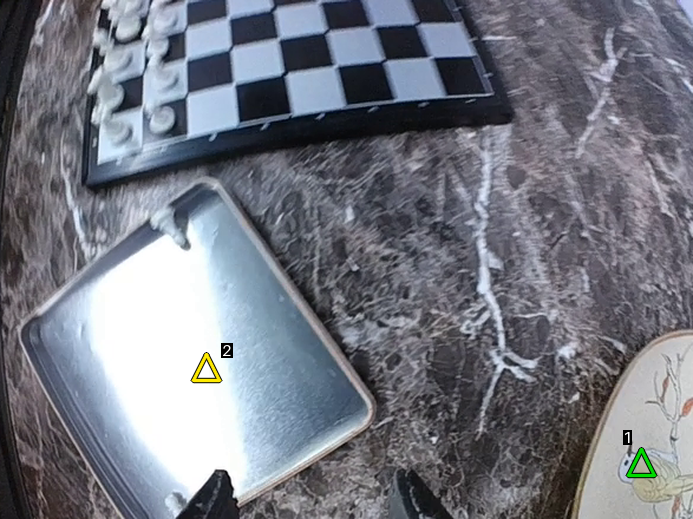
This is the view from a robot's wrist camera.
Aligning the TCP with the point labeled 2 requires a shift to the left.
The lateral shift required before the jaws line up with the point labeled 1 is 219 mm to the right.
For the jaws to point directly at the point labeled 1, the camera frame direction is down.
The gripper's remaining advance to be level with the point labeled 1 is 58 mm.
